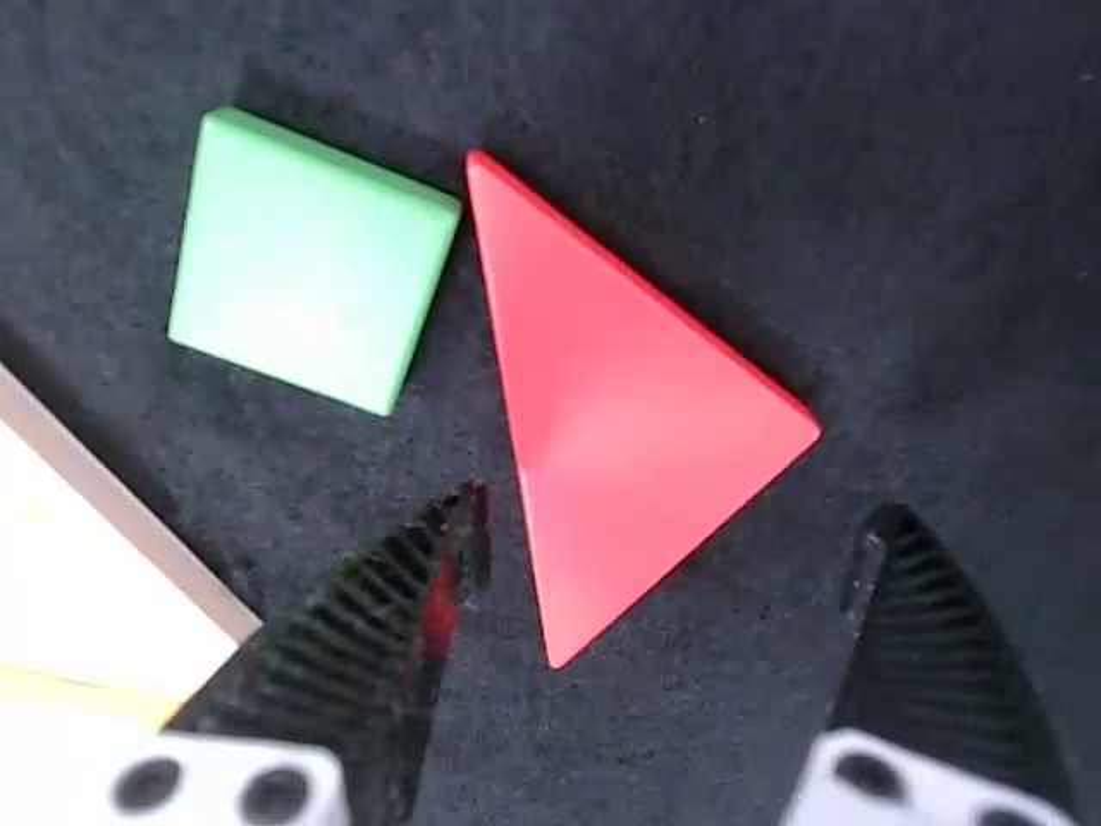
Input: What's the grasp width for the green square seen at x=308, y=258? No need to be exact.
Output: 0.04 meters
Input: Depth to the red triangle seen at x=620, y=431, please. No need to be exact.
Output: 0.13 meters
